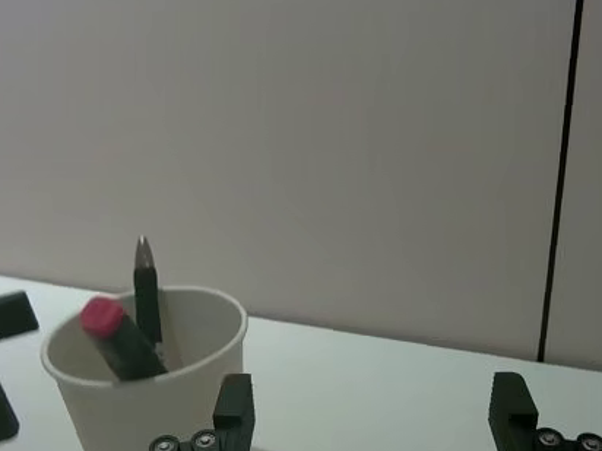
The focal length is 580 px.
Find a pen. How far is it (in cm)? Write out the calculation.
Position in the image: (130, 355)
Edge pixels: (102, 354), (138, 329)
Size in the image = sqrt((138 - 102)**2 + (354 - 329)**2) = 44 px
Physical size ~ 1.5 cm
Distance = focal length * physical size / size in the image = 580 * 1.5 / 44 = 19.8 cm
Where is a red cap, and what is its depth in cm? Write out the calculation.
Position in the image: (101, 315)
Edge pixels: (90, 335), (110, 299)
Size in the image = sqrt((110 - 90)**2 + (335 - 299)**2) = 41 px
Physical size ~ 1.4 cm
Distance = focal length * physical size / size in the image = 580 * 1.4 / 41 = 19.8 cm
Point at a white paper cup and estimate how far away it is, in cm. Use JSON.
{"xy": [117, 418], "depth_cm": 22.4}
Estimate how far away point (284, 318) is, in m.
0.509
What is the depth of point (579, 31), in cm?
34.2
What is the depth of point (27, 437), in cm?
36.6
